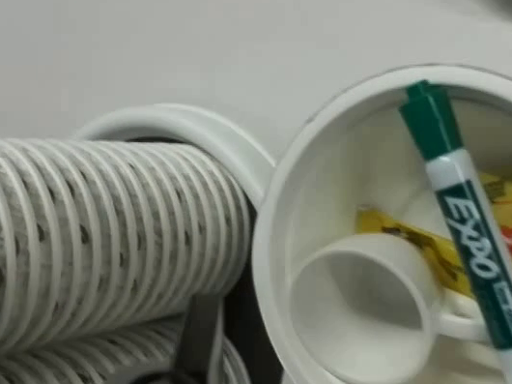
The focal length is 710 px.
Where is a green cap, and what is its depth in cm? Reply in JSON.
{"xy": [426, 112], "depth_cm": 26.2}
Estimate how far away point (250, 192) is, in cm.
33.6
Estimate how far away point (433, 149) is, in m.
0.261
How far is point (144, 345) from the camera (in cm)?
32.8
